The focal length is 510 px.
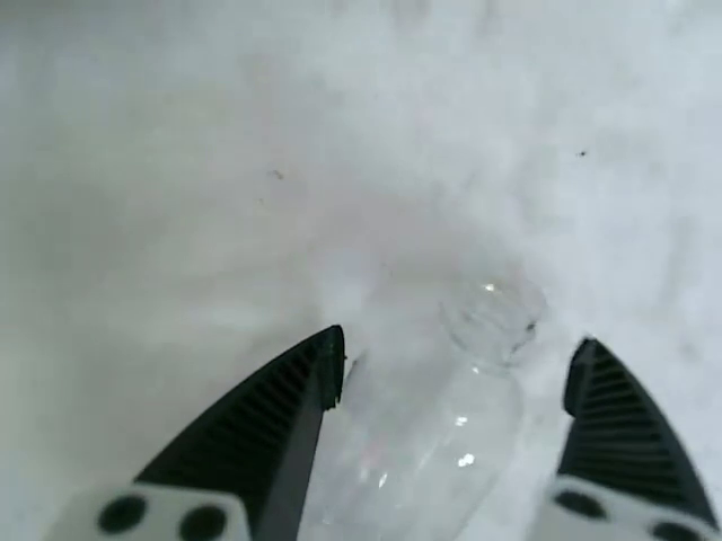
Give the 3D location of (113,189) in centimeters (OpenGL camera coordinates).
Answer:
(-6.5, 2.0, -12.8)

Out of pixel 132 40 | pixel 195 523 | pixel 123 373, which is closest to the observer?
pixel 195 523

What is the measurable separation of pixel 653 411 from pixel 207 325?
114 millimetres

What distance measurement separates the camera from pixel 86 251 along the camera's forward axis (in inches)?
5.37

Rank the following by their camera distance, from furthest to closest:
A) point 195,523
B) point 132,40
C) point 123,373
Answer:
point 123,373 → point 132,40 → point 195,523

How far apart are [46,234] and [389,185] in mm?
91

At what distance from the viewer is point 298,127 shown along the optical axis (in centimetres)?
12.2

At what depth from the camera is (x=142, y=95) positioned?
11.8 centimetres

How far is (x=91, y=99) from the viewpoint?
0.12 metres

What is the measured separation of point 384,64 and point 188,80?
0.04 metres

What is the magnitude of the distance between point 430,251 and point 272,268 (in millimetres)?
43

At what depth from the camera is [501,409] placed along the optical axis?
16.0 cm

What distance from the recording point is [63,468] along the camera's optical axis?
17.2 cm

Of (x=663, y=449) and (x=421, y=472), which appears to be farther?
(x=421, y=472)

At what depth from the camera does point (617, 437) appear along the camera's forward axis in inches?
3.64

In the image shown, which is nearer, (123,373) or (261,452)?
(261,452)

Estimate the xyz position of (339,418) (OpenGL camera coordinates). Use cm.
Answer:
(-1.0, -4.7, -16.1)

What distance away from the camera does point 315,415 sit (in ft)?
0.39

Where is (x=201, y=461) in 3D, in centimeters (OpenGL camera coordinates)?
(-2.9, -3.2, -8.7)

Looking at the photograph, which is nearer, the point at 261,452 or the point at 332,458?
the point at 261,452

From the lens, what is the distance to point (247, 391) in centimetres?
10.6

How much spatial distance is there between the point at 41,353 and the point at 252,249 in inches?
2.91

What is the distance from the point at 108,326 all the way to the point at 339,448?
0.08 meters
